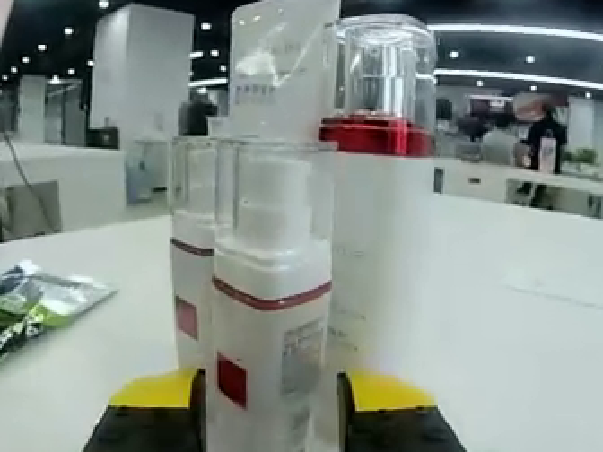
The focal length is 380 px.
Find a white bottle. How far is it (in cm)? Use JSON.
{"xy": [275, 194], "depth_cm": 9.8}
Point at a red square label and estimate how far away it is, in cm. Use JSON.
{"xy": [232, 377], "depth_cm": 10.9}
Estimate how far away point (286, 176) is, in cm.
9.8
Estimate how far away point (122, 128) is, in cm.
444.0
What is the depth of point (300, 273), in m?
0.100
